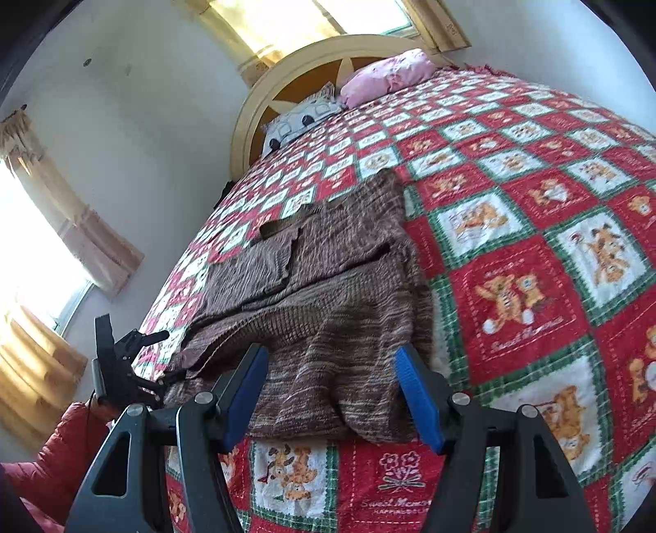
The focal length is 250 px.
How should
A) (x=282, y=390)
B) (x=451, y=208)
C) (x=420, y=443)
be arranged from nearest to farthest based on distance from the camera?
1. (x=420, y=443)
2. (x=282, y=390)
3. (x=451, y=208)

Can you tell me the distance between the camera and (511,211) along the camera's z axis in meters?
0.188

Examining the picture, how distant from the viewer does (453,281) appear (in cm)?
18.0

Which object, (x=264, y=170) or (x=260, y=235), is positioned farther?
(x=264, y=170)

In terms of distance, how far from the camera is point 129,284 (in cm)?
128.5

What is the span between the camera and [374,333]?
183mm

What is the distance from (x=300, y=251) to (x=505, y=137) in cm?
38.9

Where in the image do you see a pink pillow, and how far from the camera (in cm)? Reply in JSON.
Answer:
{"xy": [390, 76], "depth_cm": 95.8}

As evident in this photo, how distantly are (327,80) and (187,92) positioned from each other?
115.3 centimetres

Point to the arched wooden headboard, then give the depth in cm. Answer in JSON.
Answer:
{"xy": [263, 99], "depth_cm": 141.4}

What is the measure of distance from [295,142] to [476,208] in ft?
4.111

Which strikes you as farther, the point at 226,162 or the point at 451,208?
the point at 226,162

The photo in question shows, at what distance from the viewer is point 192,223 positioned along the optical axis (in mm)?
1918

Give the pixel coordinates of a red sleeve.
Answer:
(53,451)

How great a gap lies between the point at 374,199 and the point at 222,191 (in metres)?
2.105

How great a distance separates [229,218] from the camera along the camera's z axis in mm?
857

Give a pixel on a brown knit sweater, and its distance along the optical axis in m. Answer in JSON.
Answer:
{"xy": [328, 287], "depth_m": 0.262}

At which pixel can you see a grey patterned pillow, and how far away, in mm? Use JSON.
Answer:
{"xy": [304, 119], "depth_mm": 1285}

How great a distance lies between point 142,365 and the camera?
46.1 cm

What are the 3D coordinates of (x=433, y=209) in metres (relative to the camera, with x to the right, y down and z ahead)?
(0.116, -0.081, 0.257)

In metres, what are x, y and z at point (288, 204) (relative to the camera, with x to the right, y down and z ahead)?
(-0.095, -0.171, 0.540)

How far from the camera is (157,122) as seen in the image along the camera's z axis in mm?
1489
